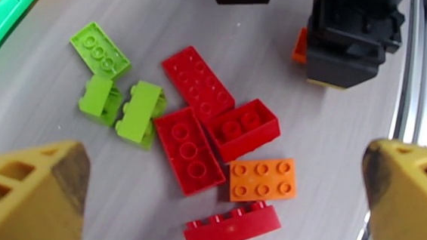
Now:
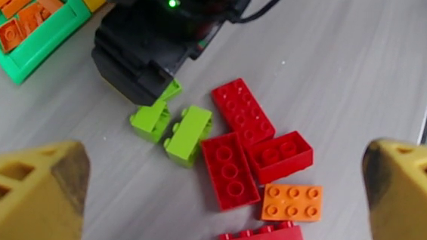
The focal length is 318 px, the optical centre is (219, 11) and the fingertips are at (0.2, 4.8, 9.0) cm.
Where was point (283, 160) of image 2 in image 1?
[246, 133]
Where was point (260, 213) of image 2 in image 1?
[228, 195]
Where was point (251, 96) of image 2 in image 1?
[204, 64]
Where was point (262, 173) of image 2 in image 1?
[224, 149]
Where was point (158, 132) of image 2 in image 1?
[110, 115]
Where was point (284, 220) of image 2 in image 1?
[255, 200]
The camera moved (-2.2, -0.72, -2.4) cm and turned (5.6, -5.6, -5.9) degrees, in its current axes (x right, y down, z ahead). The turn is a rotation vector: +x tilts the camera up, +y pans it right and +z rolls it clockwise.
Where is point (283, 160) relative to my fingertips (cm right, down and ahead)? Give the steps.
In image 1: (246, 133)
Lens distortion: too large to triangulate
Estimated depth ≈ 22.2 cm
Right of the camera ≈ 5.0 cm
Down from the camera ≈ 11.6 cm
From the fingertips = (right, down, depth) − fingertips = (5.0, 11.6, 22.2) − (0.2, 4.8, 9.0) = (4.8, 6.8, 13.2) cm
Between the fingers? no
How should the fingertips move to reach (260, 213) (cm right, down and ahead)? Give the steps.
In image 1: (228, 195)
Lens distortion: too large to triangulate
Estimated depth ≈ 22.0 cm
Right of the camera ≈ 3.4 cm
Down from the camera ≈ 16.9 cm
From the fingertips = (right, down, depth) − fingertips = (3.4, 16.9, 22.0) − (0.2, 4.8, 9.0) = (3.2, 12.1, 13.0) cm
Between the fingers? no
